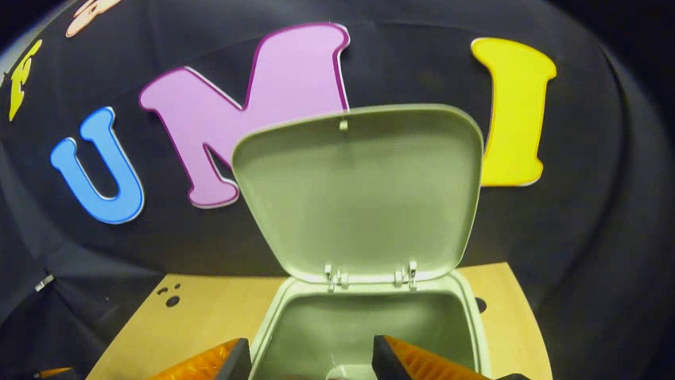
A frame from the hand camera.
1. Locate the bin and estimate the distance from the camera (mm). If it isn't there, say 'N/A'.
x=467, y=315, 183mm
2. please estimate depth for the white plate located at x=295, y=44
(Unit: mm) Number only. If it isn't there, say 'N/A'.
N/A
